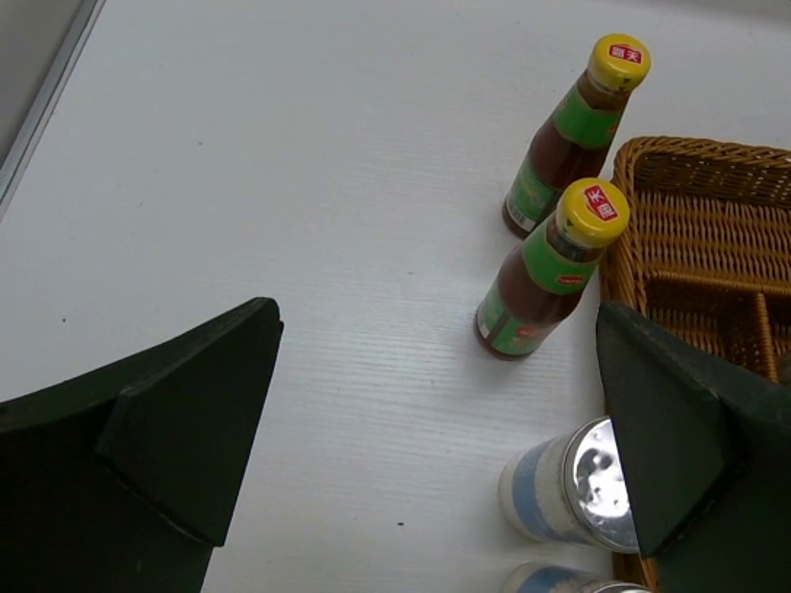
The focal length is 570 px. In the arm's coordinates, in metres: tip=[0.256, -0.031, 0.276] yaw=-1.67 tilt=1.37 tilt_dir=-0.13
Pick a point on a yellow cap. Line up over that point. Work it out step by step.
Yellow cap: pixel (619, 61)
Where the gripper would land: (379, 456)
Gap right in the image ≈ 0.108 m
Gap up in the image ≈ 0.182 m
Image right, in the arm's axes = (cos(yaw), sin(yaw)) = (cos(-1.67), sin(-1.67)) = (-0.099, -0.995)
Image up, in the arm's axes = (-sin(yaw), cos(yaw)) = (0.995, -0.099)
Move = gap right · image right + gap up · image up = 0.108 · (-0.099, -0.995) + 0.182 · (0.995, -0.099) = (0.170, -0.125) m
New position = tip + move = (0.256, -0.031) + (0.170, -0.125) = (0.426, -0.156) m
Length of the move = √(0.170² + (-0.125)²) = 0.211 m
Lined up to begin with (within 0.02 m)? 0.211 ≥ 0.02, so no
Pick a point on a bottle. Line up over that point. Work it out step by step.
Bottle: pixel (568, 149)
Where the gripper would land: (379, 456)
Gap right in the image ≈ 0.103 m
Gap up in the image ≈ 0.174 m
Image right, in the arm's axes = (cos(yaw), sin(yaw)) = (cos(-1.67), sin(-1.67)) = (-0.099, -0.995)
Image up, in the arm's axes = (-sin(yaw), cos(yaw)) = (0.995, -0.099)
Move = gap right · image right + gap up · image up = 0.103 · (-0.099, -0.995) + 0.174 · (0.995, -0.099) = (0.163, -0.120) m
New position = tip + move = (0.256, -0.031) + (0.163, -0.120) = (0.419, -0.151) m
Length of the move = √(0.163² + (-0.120)²) = 0.202 m
Lined up to begin with (within 0.02 m)? 0.202 ≥ 0.02, so no
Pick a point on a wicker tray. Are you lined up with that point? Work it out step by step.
Wicker tray: pixel (755, 249)
Where the gripper would land: (379, 456)
Gap right in the image ≈ 0.309 m
Gap up in the image ≈ 0.174 m
Image right, in the arm's axes = (cos(yaw), sin(yaw)) = (cos(-1.67), sin(-1.67)) = (-0.099, -0.995)
Image up, in the arm's axes = (-sin(yaw), cos(yaw)) = (0.995, -0.099)
Move = gap right · image right + gap up · image up = 0.309 · (-0.099, -0.995) + 0.174 · (0.995, -0.099) = (0.143, -0.325) m
New position = tip + move = (0.256, -0.031) + (0.143, -0.325) = (0.399, -0.356) m
Length of the move = √(0.143² + (-0.325)²) = 0.355 m
Lined up (within 0.02 m)? 0.355 ≥ 0.02, so no
